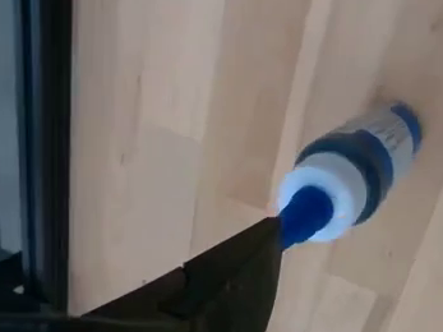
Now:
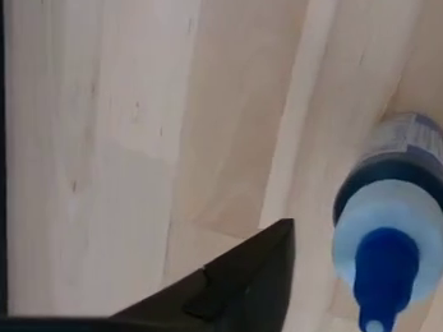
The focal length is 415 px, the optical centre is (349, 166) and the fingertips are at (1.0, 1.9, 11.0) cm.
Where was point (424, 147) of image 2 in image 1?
[373, 131]
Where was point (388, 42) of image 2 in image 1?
[375, 39]
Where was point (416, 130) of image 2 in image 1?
[381, 117]
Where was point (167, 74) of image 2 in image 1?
[197, 66]
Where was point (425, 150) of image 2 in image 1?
[372, 133]
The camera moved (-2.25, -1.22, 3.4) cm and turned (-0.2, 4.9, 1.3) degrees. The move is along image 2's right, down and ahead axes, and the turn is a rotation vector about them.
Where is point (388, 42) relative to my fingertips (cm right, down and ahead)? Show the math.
Match in image 1: (375, 39)
Lens distortion: small
With the camera's turn undone = (375, 39) rotated by (0.2, -4.9, -1.3) degrees = (337, 37)
Shift in x = 337 - 388 = -51 px
Pixels from centre = 337 - 349 = -12 px
Depth = (focal length · move right - pixels from centre · move ahead) / shift = (415 · (-2.25) - (-12) · 3.4) / (-51) = (-933.75 - (-40.8)) / (-51) = -892.95 / (-51) = 17.5 cm
Right of the camera = (x - centre x) · depth / focal length = (388 - 349) · 17.5 / 415 = 1.6 cm
Down from the camera = (y - centre y) · depth / focal length = (42 - 166) · 17.5 / 415 = -5.2 cm
From the fingertips = (right, down, depth) - fingertips = (1.6, -5.2, 17.5) - (1.0, 1.9, 11.0) = (0.6, -7.1, 6.5) cm
If I closed now, would that point be between the fingertips? no
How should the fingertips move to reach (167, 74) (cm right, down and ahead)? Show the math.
Match in image 1: (197, 66)
Lens distortion: small
With the camera's turn undone = (197, 66) rotated by (0.2, -4.9, -1.3) degrees = (153, 65)
Shift in x = 153 - 167 = -14 px
Pixels from centre = 153 - 349 = -196 px
Depth = (focal length · move right - pixels from centre · move ahead) / shift = (415 · (-2.25) - (-196) · 3.4) / (-14) = (-933.75 - (-666.4)) / (-14) = -267.35 / (-14) = 19.1 cm
Right of the camera = (x - centre x) · depth / focal length = (167 - 349) · 19.1 / 415 = -8.4 cm
Down from the camera = (y - centre y) · depth / focal length = (74 - 166) · 19.1 / 415 = -4.2 cm
From the fingertips = (right, down, depth) - fingertips = (-8.4, -4.2, 19.1) - (1.0, 1.9, 11.0) = (-9.4, -6.1, 8.1) cm
If I closed now, would that point be between the fingertips? no
